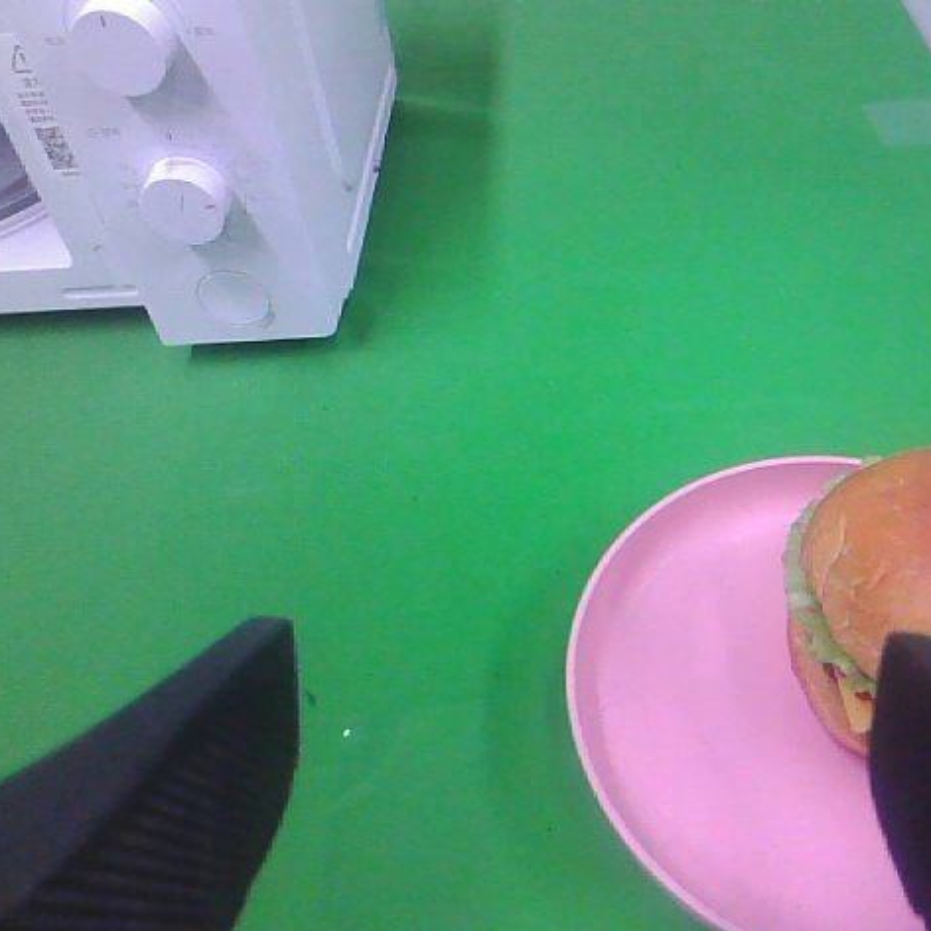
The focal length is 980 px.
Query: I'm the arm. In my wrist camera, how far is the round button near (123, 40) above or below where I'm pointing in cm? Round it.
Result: Up by 8 centimeters.
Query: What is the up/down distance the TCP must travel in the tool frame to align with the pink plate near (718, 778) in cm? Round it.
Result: Down by 18 centimeters.
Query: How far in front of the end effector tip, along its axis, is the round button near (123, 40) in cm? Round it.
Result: About 32 centimeters.
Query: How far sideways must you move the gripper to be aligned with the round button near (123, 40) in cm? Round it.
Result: Left by 18 centimeters.
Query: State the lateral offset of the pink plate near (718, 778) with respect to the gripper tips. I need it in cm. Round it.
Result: Right by 5 centimeters.
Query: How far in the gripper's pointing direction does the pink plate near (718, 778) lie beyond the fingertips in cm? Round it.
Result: About 20 centimeters.
